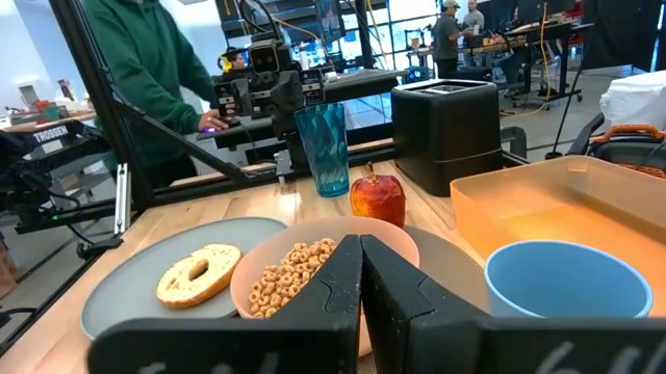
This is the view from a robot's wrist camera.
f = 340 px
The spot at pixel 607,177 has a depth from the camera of 40 cm.
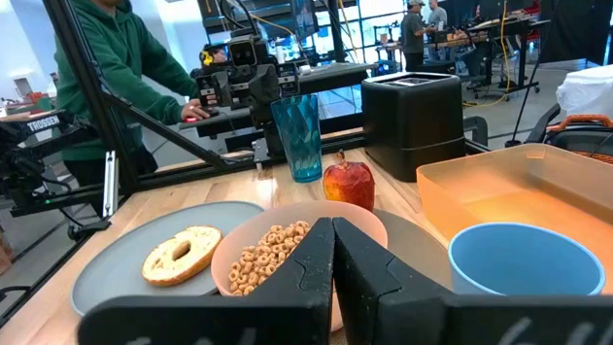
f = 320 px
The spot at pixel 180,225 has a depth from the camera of 52 cm.
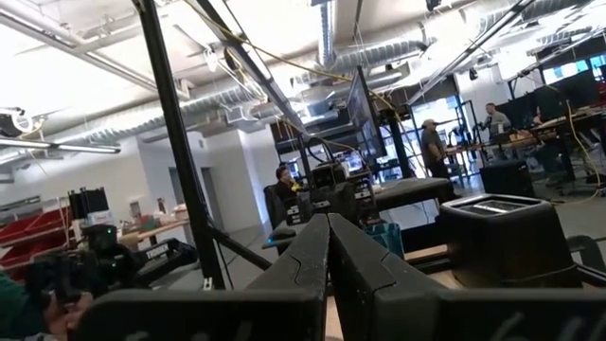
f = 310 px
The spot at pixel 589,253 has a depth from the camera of 58 cm.
